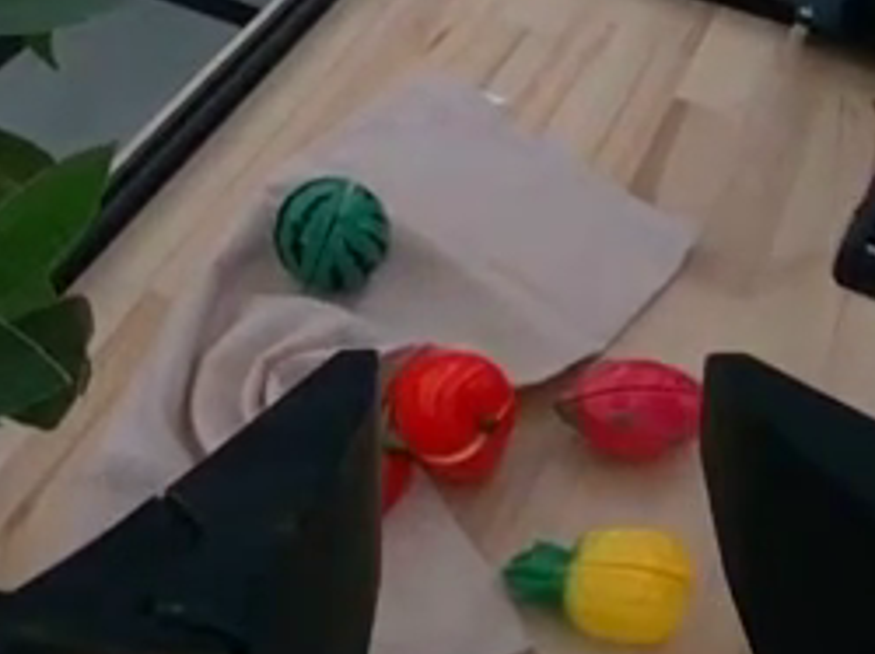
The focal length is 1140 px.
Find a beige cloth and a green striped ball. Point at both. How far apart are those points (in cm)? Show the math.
Beige cloth: pixel (526, 264), depth ≈ 64.4 cm
Green striped ball: pixel (334, 225), depth ≈ 59.5 cm
Offset across the image ≈ 10.7 cm
Depth offset = 64.4 - 59.5 = 4.9 cm
Total distance = sqrt(offset across the image^2 + depth offset^2) = sqrt(10.7^2 + 4.9^2) = 11.8 cm
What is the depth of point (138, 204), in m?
0.668
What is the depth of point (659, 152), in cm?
72.4
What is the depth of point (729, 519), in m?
0.098
